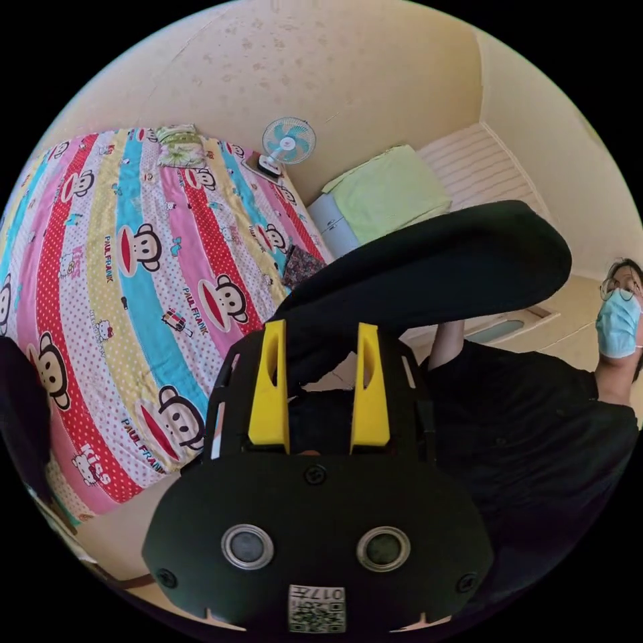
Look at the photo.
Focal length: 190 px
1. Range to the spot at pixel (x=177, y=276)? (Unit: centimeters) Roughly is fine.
Approximately 49cm.
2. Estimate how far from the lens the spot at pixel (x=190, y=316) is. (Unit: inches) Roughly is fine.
Approximately 20in.
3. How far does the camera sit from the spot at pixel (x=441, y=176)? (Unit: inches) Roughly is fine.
Approximately 49in.
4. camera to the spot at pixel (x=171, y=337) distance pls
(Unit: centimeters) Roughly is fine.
Approximately 43cm.
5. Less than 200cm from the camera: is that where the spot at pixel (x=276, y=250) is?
Yes.
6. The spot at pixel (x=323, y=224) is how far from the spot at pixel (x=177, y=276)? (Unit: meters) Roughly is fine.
Approximately 1.68m.
